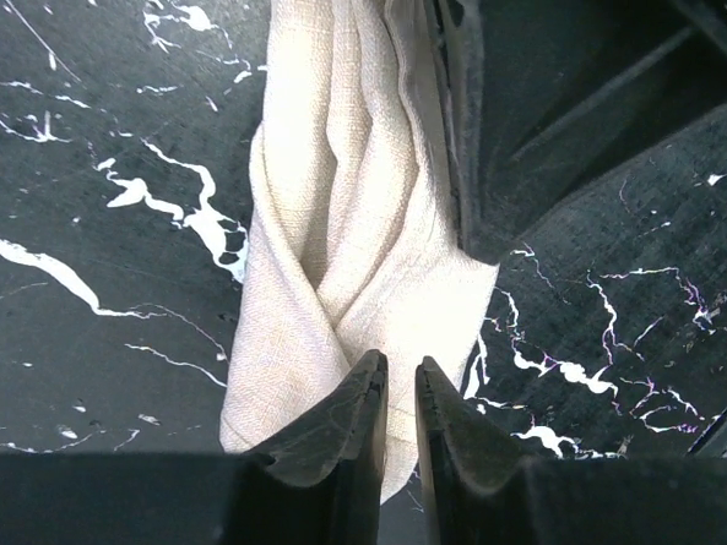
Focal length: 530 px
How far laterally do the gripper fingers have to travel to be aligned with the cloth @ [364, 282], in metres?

0.010 metres to the left.

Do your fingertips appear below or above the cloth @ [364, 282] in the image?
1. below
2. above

1

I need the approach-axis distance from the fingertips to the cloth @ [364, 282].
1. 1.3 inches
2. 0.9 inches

2

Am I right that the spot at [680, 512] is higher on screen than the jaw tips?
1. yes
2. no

2

